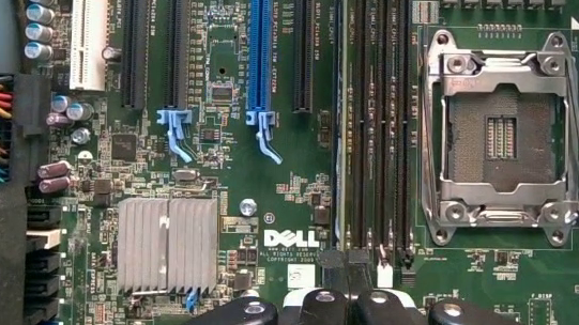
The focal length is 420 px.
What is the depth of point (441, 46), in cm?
20.5
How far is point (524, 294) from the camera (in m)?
0.201
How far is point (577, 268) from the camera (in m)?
0.201
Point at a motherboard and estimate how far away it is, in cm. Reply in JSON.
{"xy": [314, 52], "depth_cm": 20.6}
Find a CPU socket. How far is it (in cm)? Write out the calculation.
Pixel: (497, 114)
Opposite edges: (502, 50), (502, 227)
Apparent size = 227 - 50 = 177 px
Real size ~ 8.4 cm
Depth = focal length * real size / apparent size = 420 * 8.4 / 177 = 19.9 cm
